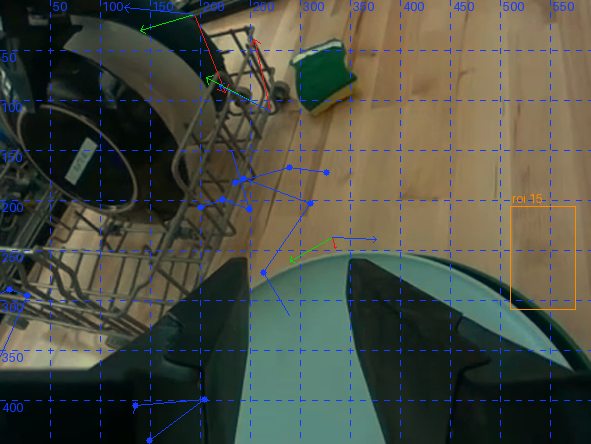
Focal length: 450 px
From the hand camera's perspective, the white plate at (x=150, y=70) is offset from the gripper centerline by 25 mm up.
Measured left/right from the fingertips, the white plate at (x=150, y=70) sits 110 mm to the left.
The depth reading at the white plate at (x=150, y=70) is 414 mm.
